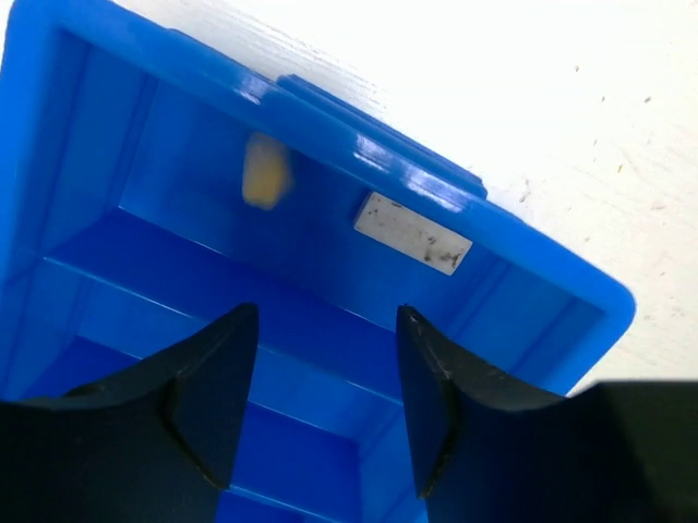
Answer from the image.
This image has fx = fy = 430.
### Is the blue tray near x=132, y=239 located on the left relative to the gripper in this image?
yes

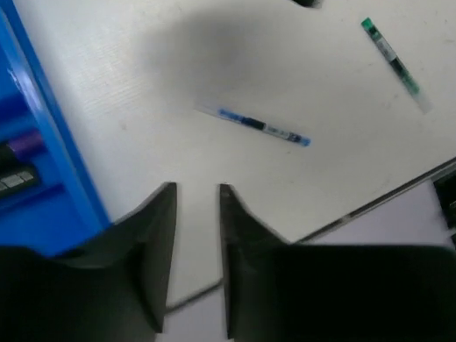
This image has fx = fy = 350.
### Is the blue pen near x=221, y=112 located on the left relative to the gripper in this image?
no

